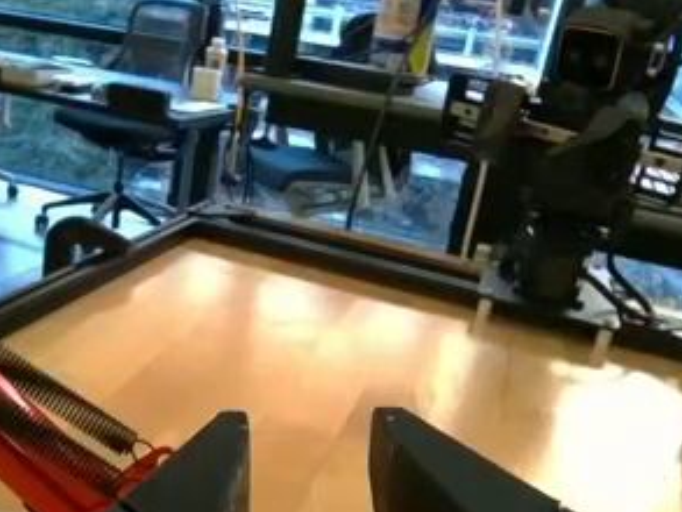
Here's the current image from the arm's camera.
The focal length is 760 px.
Along the viewing direction, how far away is the spot at pixel (178,371) in centimetres?
Answer: 52.2 centimetres
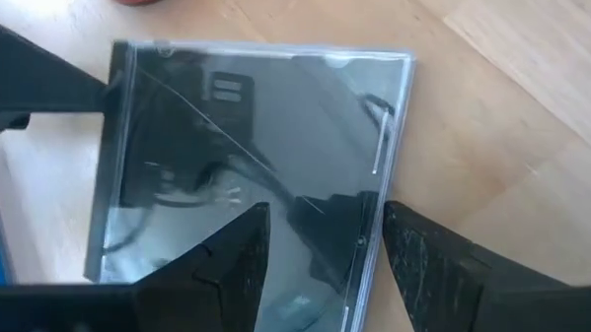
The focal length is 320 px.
Along the viewing direction, how far away is the spot at pixel (154,105) in centimetres?
Answer: 15.5 centimetres
